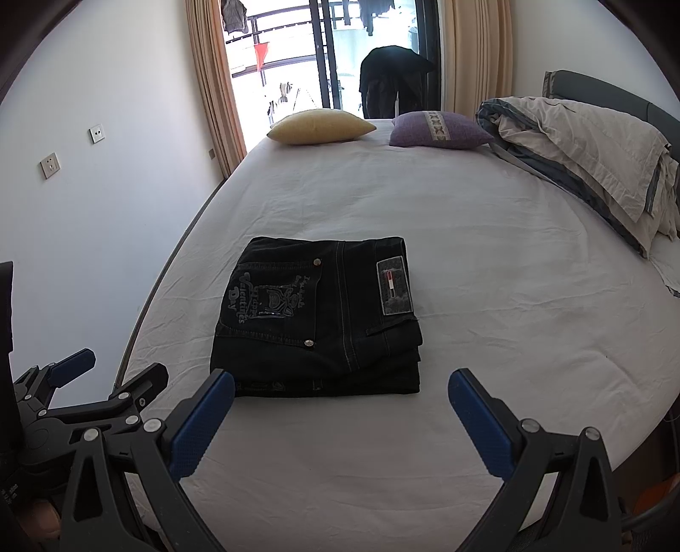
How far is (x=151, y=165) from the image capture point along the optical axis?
1099 mm

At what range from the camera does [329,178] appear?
0.66 metres

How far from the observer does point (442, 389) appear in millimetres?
263

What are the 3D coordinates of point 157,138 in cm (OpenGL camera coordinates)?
(-110.8, 92.7, -109.3)

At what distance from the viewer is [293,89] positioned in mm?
2138

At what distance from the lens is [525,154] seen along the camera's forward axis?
0.71 m

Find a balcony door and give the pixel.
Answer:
[332, 55]

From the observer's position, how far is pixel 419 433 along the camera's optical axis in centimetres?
23.3

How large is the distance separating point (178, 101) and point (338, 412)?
81.75 inches

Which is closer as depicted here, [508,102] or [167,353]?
[167,353]

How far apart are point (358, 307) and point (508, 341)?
20.8cm

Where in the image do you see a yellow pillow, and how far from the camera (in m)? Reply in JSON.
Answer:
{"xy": [321, 126], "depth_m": 0.844}

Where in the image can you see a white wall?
[106,170]

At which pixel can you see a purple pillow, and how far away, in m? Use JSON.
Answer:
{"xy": [440, 130], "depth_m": 0.800}

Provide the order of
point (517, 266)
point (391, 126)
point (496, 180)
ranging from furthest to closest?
point (391, 126)
point (496, 180)
point (517, 266)

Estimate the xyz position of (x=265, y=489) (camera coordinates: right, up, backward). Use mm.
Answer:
(-74, -198, -199)

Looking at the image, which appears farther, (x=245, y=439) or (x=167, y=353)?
(x=167, y=353)

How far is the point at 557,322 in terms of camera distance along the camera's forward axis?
300 millimetres

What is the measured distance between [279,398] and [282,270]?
0.18 meters

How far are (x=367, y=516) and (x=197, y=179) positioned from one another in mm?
2154

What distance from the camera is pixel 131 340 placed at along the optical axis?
1009 mm
